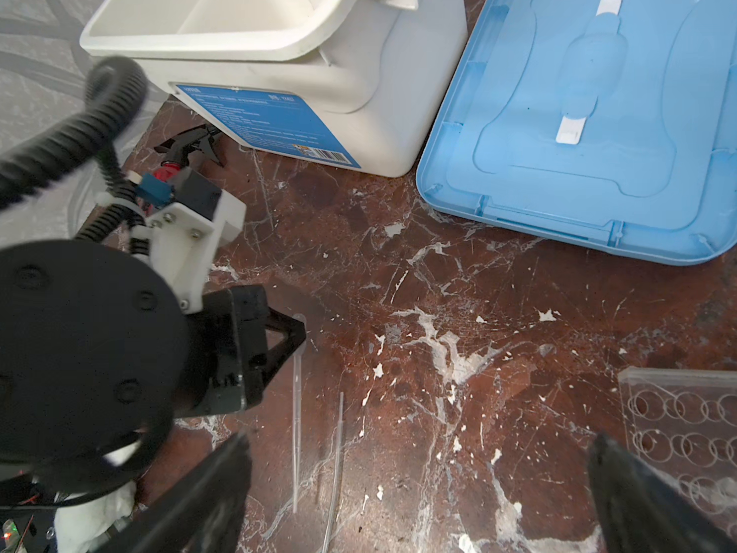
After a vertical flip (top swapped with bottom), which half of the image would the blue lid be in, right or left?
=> right
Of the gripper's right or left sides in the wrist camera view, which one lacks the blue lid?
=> left
